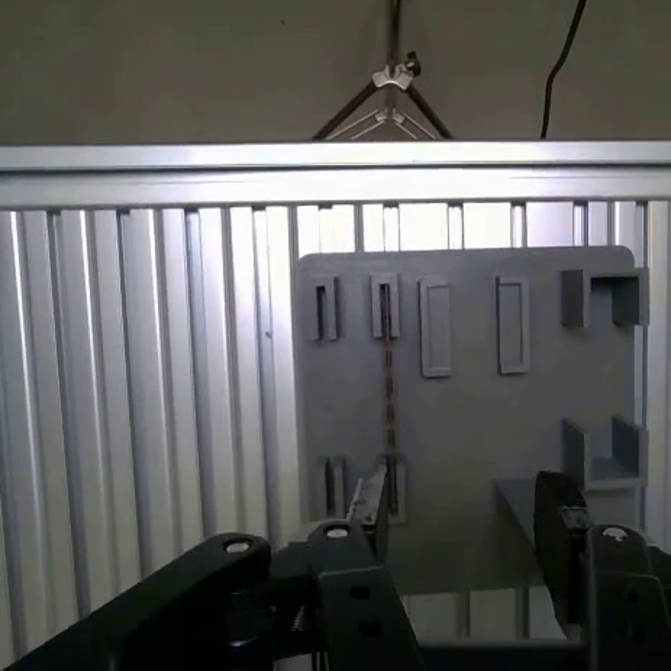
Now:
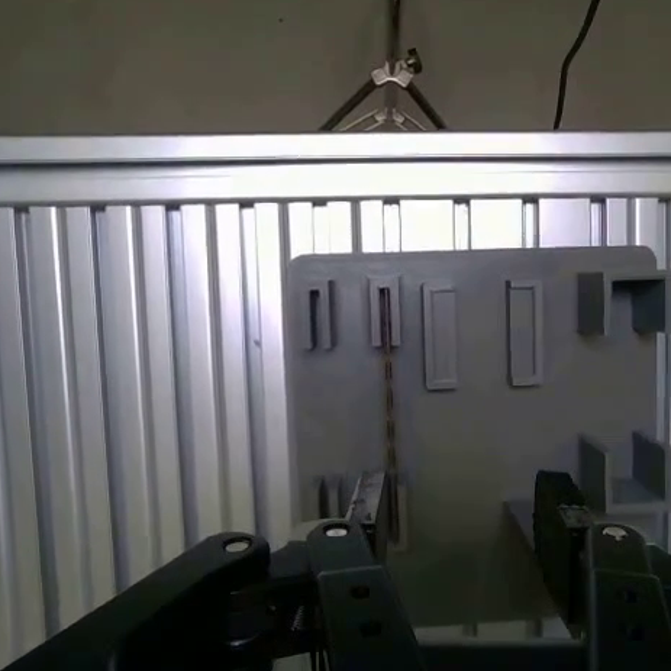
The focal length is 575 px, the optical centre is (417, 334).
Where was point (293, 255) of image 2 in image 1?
[301, 254]
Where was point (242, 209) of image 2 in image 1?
[255, 212]
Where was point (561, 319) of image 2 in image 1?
[546, 312]
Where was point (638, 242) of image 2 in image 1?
[617, 242]
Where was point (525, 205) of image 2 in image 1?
[514, 207]
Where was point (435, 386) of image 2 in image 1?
[431, 373]
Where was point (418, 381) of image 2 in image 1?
[415, 369]
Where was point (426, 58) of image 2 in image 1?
[425, 60]
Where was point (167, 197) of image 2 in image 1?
[185, 201]
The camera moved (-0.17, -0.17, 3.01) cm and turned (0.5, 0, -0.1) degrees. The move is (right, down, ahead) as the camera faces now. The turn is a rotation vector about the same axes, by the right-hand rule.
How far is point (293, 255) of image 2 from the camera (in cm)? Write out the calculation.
Same point in image 1: (301, 254)
Lens distortion: small
Without the rotation = (301, 254) rotated by (-0.5, 0, 0.1) degrees = (301, 259)
Disparity in x = 301 - 293 = 8 px, too small to triangulate
Depth by eye ≈ 31.6 cm
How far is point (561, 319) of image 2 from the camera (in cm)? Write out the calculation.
Same point in image 1: (546, 312)
Lens distortion: small
Without the rotation = (546, 312) rotated by (-0.5, 0, 0.1) degrees = (546, 317)
Disparity in x = 546 - 561 = -15 px
Pixels from centre = 546 - 417 = 129 px
Depth = (focal length * move right - pixels from centre * move ahead) / disparity = (575 * (-0.17) - 129 * 3.01) / (-15) = (-97.75 - 388.29) / (-15) = -486.04 / (-15) = 32.4 cm
